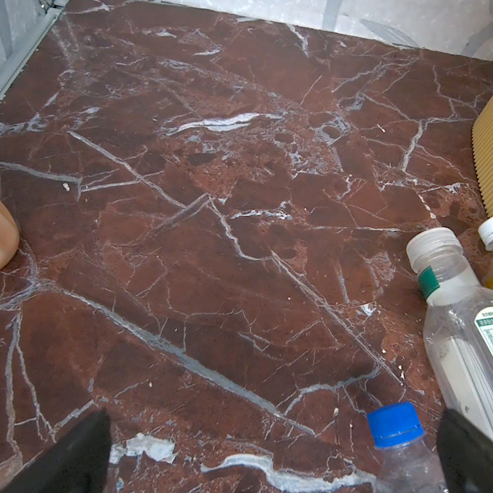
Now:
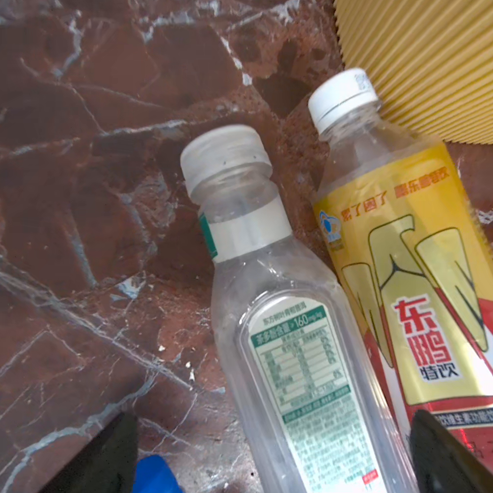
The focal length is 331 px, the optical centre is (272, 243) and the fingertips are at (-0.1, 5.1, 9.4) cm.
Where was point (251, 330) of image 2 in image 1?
[475, 317]
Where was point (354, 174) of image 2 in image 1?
out of view
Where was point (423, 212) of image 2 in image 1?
out of view
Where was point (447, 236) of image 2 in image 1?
out of view
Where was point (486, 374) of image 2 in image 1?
out of view
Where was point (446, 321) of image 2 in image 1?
out of view
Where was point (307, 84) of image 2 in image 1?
[467, 223]
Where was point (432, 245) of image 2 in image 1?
out of view
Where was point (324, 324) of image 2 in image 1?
out of view
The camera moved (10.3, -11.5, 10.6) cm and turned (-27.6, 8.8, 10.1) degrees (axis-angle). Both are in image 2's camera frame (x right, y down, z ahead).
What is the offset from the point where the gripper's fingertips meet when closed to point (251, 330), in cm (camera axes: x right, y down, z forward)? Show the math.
Match in image 1: (475, 317)
Lens distortion: small
Corrected for the turn = (475, 317) rotated by (27.6, -8.8, -10.1) degrees = (411, 124)
Shift in y = 124 - 330 = -206 px
Pixels from centre = 124 - 243 = -119 px
Depth = (focal length × move down - pixels from centre × move ahead) / shift = (331 × (-11.5) - (-119) × 10.6) / (-206) = (-3806.5 - (-1261.4)) / (-206) = -2545.1 / (-206) = 12.4 cm
Right of the camera ≈ -0.8 cm
Down from the camera ≈ 3.1 cm
From the fingertips = (right, down, depth) - fingertips = (-0.8, 3.1, 12.4) - (-0.1, 5.1, 9.4) = (-0.7, -2.0, 3.0) cm
Between the fingers? no
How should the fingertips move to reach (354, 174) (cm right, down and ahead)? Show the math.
Match in image 1: out of view, so can't triangulate
Estimated depth ≈ 13.5 cm
Right of the camera ≈ 3.4 cm
Down from the camera ≈ -2.6 cm
From the fingertips = (right, down, depth) - fingertips = (3.4, -2.6, 13.5) - (-0.1, 5.1, 9.4) = (3.5, -7.7, 4.1) cm
Between the fingers? no
